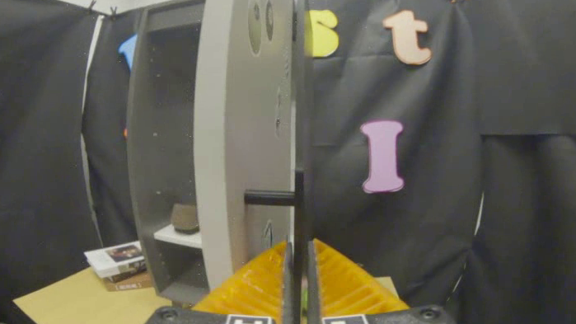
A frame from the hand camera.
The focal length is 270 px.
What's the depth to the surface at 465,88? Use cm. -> 82.1
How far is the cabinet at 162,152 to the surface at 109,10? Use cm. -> 137.3
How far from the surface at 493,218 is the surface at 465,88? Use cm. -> 58.3
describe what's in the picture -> A gripper with orange fingers is in front of an open grey cabinet, with colorful letters on black sheeting behind it and a few items on a yellowish surface to the left.
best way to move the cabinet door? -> Grip the black handle and swing the door slowly on its hinge, keeping the fingers clear of its edge.
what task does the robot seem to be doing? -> opening or closing a cabinet door
